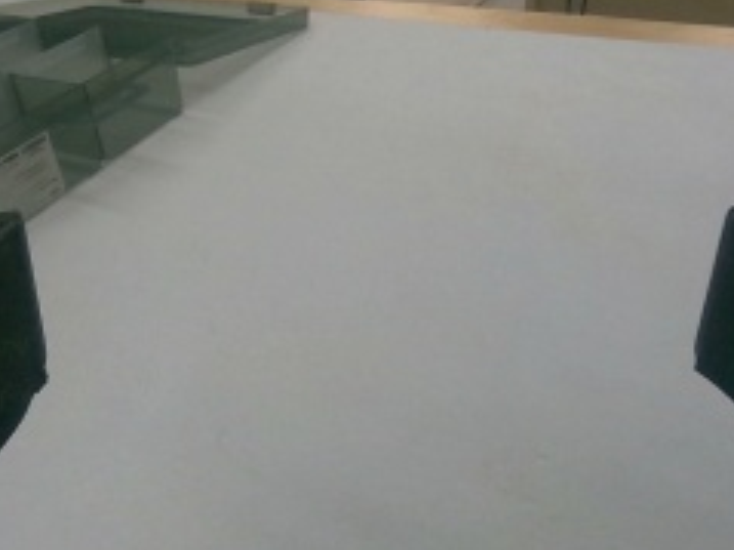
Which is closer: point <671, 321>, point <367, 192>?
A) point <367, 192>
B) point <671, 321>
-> B
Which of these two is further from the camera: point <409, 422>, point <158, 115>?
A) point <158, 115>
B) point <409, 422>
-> A
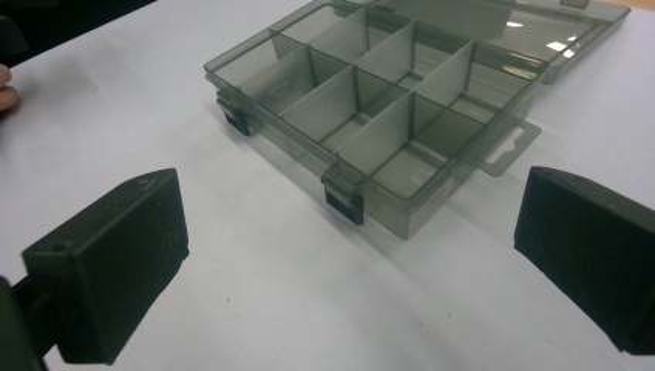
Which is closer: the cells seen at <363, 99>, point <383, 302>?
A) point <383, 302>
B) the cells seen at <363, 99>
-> A
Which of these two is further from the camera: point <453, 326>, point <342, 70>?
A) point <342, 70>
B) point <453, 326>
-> A
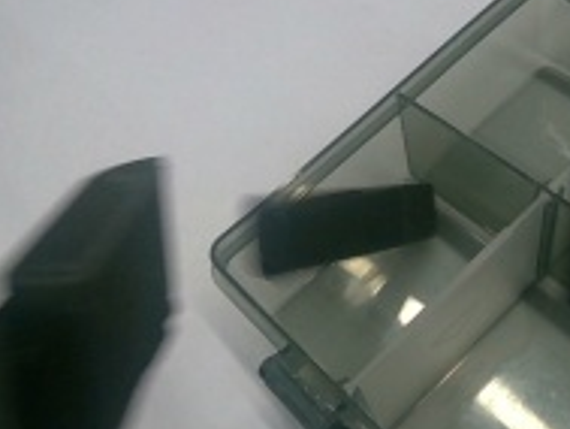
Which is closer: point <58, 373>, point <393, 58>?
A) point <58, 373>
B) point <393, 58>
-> A
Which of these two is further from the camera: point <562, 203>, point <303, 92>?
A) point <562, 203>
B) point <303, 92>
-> B
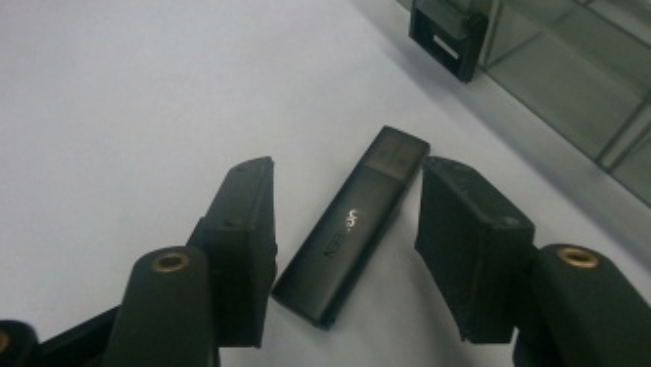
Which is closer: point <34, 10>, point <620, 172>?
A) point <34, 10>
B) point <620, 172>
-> B
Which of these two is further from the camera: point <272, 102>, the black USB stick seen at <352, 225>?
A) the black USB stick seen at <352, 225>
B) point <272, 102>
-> B
